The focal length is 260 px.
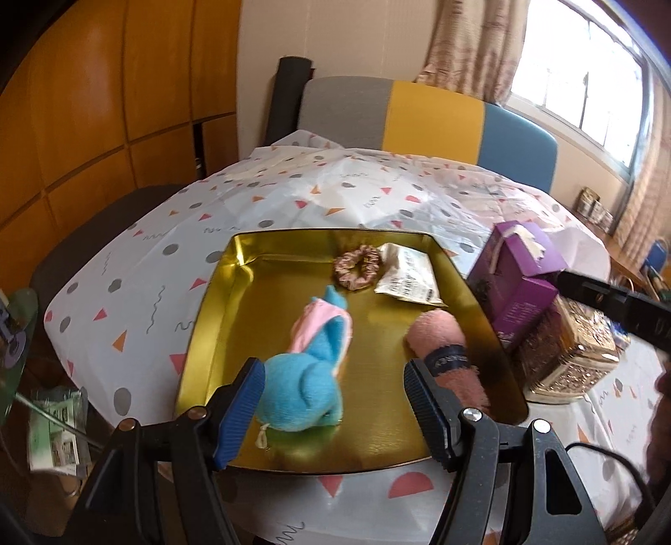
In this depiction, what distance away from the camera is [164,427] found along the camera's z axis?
62 millimetres

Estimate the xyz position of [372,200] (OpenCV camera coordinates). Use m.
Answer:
(0.081, -0.193, 0.509)

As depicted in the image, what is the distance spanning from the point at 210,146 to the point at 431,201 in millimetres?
1128

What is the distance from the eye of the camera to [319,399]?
15.9 centimetres

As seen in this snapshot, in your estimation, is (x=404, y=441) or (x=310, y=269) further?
(x=310, y=269)

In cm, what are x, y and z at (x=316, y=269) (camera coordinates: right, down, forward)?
(-2.2, -3.2, 34.5)

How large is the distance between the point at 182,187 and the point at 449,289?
740 mm

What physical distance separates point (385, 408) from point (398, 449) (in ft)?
0.132

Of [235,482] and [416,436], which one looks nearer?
[235,482]

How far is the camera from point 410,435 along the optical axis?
0.191m

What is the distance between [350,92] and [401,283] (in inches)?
37.99

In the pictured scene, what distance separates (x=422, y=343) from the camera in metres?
0.236

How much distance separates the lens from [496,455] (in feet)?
0.166

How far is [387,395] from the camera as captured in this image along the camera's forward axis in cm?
22.0

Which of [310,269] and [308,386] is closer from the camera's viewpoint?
[308,386]

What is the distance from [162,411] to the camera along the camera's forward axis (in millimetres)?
185

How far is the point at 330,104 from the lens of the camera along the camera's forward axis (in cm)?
85.7

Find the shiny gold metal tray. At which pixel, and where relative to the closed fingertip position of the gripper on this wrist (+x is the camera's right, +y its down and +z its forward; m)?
[210, 319], offset (-0.123, -0.009, 0.106)
